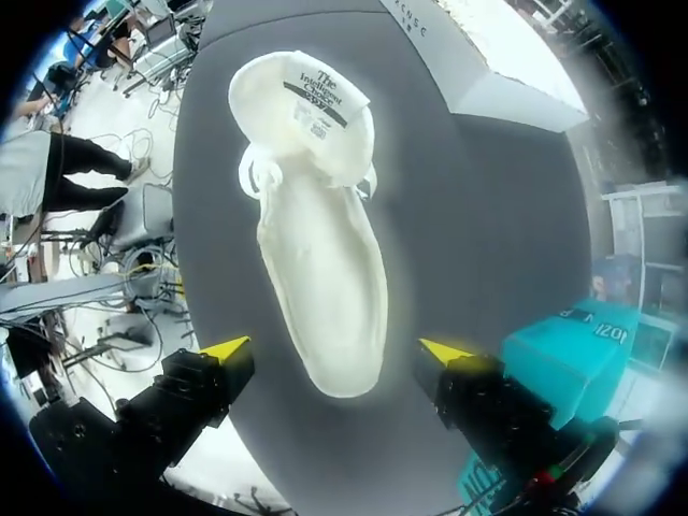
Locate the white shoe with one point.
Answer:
[323,269]

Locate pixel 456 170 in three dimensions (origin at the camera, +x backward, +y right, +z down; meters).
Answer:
(-0.228, 0.141, -0.105)

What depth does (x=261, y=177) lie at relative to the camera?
13.1cm

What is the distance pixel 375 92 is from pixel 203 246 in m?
0.278

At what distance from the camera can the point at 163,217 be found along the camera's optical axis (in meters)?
0.789

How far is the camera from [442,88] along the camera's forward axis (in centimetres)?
21.4

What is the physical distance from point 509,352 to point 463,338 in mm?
80

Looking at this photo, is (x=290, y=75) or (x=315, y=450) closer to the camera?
(x=290, y=75)

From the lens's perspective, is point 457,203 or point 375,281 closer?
point 375,281

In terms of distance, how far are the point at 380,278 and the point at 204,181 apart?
0.749ft

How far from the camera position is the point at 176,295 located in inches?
33.46

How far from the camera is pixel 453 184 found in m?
0.228

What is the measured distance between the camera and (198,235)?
0.231 meters

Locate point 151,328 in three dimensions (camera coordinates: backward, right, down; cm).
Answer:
(-66.3, -75.9, 28.2)

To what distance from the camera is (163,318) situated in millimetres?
730

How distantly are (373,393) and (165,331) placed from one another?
88.9cm

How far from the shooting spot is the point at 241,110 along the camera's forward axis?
8.1 cm

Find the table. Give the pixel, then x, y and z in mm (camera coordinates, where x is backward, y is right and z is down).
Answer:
(473, 215), at (-230, 161, -52)

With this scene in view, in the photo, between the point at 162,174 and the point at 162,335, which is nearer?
the point at 162,335
